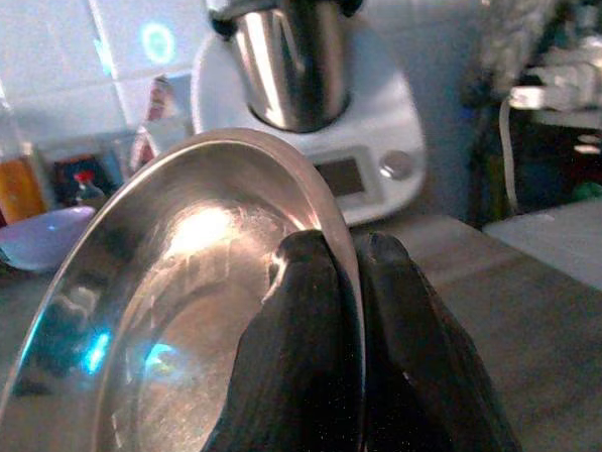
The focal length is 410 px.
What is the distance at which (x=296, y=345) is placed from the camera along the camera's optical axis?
0.062m

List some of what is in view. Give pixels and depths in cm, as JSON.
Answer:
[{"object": "plate", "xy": [176, 321], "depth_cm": 17.4}]

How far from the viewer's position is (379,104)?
1.819 ft

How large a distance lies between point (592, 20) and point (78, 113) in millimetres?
793

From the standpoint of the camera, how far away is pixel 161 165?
0.166 metres

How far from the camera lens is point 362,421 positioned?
69mm

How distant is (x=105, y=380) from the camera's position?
184 mm

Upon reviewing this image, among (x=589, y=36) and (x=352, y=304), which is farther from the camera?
(x=589, y=36)

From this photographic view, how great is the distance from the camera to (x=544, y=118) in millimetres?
616

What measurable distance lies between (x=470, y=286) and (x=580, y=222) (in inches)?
7.67

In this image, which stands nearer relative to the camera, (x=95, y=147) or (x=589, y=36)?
(x=589, y=36)

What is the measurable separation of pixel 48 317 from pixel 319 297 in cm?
16.6

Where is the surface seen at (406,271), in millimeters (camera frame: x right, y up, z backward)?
(19, -8, -76)

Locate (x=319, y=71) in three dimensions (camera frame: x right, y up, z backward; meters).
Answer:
(0.022, 0.190, -0.506)

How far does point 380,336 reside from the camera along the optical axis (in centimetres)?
6.7

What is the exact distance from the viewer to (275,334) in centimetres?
6.4

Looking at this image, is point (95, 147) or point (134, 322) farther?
point (95, 147)

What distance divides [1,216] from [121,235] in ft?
1.975
